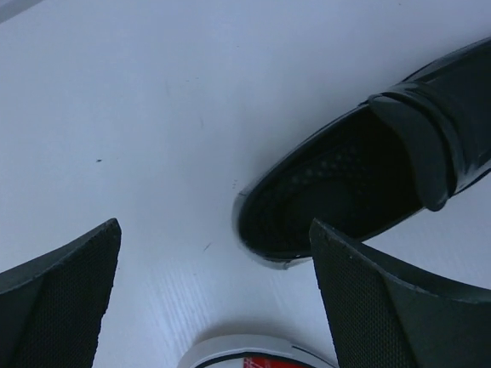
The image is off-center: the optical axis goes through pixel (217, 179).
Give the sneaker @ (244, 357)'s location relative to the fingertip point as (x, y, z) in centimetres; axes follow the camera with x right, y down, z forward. 2.3, 11.6, 10.5
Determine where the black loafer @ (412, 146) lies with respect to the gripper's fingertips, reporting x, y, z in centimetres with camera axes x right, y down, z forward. 11.3, -3.9, 3.8
